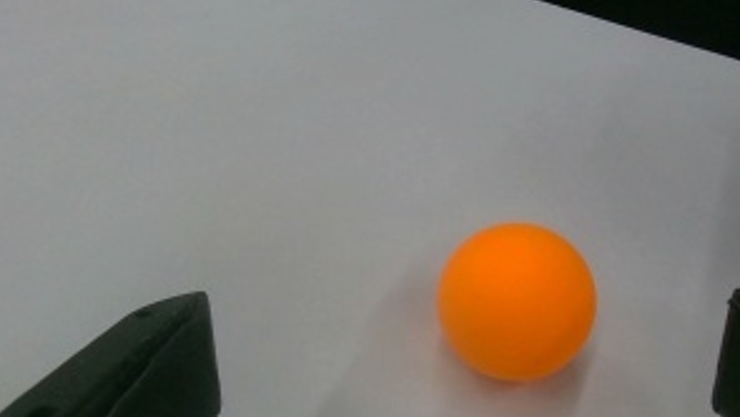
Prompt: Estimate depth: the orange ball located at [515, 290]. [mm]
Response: 124 mm.

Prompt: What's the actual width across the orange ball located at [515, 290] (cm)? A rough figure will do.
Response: 4 cm.

